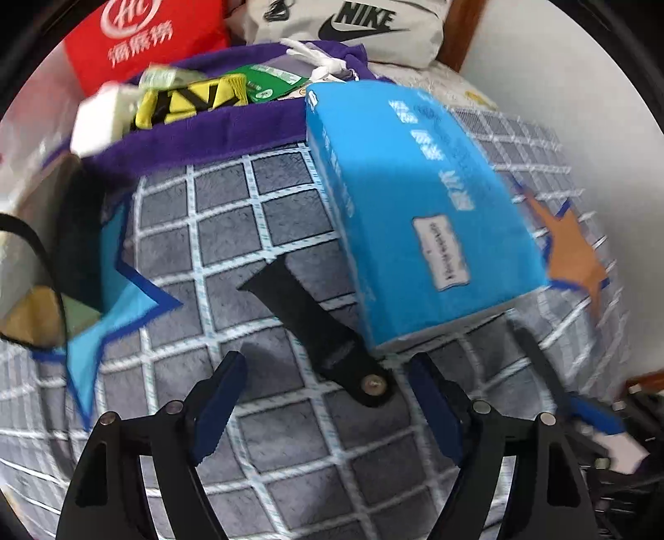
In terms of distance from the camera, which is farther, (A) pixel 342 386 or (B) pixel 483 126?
(B) pixel 483 126

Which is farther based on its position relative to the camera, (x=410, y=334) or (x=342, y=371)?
(x=342, y=371)

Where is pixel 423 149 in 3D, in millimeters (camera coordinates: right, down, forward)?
(43, -62, 96)

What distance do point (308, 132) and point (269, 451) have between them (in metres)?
0.191

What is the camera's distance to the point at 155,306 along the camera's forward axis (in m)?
0.120

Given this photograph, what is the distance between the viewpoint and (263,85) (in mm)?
186

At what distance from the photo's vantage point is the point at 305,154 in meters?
0.166

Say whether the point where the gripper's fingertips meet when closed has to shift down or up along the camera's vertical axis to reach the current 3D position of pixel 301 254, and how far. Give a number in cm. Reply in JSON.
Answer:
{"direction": "up", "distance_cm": 5.4}

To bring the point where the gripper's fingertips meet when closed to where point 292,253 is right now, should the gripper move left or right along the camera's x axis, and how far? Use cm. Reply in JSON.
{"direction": "left", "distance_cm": 1.9}

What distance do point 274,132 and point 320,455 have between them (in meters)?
0.197

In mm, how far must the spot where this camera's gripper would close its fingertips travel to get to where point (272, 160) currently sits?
134

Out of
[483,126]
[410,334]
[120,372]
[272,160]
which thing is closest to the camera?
[410,334]

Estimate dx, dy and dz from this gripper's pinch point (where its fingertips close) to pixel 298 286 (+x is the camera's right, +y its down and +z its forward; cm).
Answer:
(-1.5, -3.5, 0.2)

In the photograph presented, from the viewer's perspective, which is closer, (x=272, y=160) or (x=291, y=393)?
(x=291, y=393)

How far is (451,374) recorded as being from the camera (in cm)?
11.9

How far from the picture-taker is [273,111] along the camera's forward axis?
0.138 m

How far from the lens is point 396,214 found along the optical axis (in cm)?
8.6

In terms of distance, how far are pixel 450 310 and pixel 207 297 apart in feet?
0.377

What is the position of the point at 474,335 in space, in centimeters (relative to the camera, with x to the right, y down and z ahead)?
(8.4, 2.7, 12.6)

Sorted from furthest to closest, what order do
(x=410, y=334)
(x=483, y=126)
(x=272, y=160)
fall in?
(x=483, y=126), (x=272, y=160), (x=410, y=334)

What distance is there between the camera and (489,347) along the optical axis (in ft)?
0.407

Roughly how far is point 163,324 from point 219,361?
40 millimetres

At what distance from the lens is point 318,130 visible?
11.9 cm

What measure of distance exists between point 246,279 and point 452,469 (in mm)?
156

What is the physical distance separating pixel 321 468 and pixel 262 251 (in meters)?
0.118

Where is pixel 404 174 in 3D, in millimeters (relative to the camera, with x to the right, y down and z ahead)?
(31, -45, 91)

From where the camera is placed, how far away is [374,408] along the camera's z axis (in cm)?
11.1
